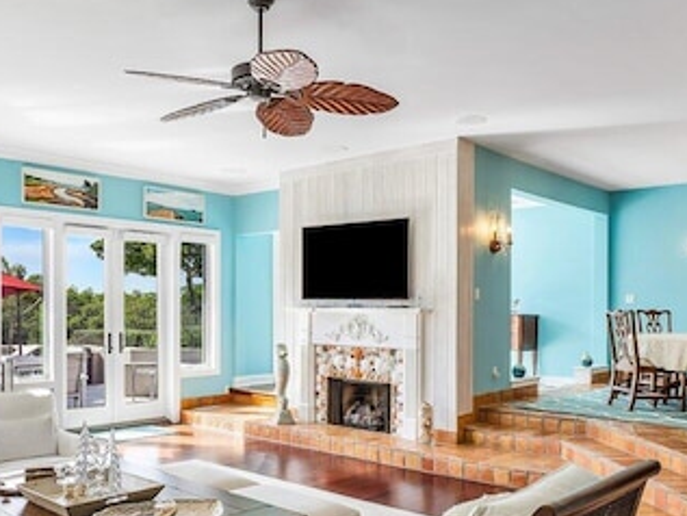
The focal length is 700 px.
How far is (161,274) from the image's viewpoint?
8055 millimetres

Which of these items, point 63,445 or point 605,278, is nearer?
point 63,445

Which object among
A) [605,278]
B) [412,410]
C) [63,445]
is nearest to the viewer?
[63,445]

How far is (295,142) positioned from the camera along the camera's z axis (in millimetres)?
6376

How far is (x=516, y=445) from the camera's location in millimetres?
5901

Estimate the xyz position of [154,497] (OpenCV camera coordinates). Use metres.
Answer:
(-0.85, 1.08, 3.04)

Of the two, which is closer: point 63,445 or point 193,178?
point 63,445

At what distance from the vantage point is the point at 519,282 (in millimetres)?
9752

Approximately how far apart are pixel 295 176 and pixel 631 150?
3284 millimetres

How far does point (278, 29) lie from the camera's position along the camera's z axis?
149 inches

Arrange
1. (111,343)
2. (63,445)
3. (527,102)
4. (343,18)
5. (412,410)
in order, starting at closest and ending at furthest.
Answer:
1. (343,18)
2. (63,445)
3. (527,102)
4. (412,410)
5. (111,343)

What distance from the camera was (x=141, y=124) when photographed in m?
5.78

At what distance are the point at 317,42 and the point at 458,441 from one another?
3739mm

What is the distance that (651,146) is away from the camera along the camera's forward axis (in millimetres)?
6532

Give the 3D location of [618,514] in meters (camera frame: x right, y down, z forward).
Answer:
(0.73, 0.69, 1.84)

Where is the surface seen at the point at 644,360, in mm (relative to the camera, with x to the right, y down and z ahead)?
(2747, 954, 6428)

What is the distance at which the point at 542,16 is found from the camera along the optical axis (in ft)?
12.0

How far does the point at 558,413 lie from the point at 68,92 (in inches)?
191

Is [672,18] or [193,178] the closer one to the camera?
[672,18]

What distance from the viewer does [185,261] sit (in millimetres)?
8310

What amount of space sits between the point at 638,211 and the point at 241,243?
16.1 ft

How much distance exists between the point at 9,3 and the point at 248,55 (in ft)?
4.28

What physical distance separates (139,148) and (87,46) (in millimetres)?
2675
